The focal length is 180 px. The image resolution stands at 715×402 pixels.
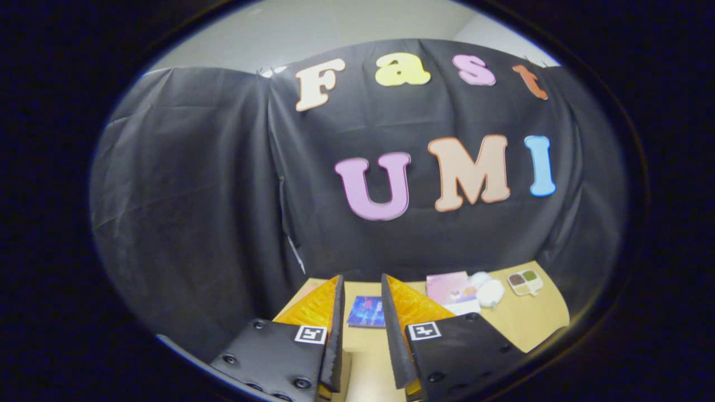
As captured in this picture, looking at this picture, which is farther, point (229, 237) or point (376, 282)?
point (376, 282)

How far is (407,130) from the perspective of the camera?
700 millimetres

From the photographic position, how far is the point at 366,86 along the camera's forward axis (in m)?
0.677

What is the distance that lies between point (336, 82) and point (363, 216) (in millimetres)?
800

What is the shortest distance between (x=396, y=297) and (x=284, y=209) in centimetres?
98.9

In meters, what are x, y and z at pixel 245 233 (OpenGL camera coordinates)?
(-0.561, -0.140, -0.749)

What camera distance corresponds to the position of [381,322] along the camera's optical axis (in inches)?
20.77

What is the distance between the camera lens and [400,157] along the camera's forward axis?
74.5 cm

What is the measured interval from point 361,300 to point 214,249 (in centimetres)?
65.5

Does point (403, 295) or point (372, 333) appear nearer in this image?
point (403, 295)

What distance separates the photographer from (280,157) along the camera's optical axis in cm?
90.6

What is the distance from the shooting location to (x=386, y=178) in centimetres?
79.9

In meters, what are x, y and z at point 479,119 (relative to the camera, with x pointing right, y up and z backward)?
(0.512, 0.446, -0.584)

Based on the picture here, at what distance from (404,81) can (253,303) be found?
4.671 ft

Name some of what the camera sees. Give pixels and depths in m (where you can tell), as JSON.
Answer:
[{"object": "pink book", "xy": [449, 290], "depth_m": 0.512}, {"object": "table", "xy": [519, 324]}, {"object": "blue book", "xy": [367, 311], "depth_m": 0.591}]

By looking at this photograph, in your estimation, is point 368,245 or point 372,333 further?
point 368,245

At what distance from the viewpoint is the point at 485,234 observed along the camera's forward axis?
0.723 metres

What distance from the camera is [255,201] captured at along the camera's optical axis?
826mm
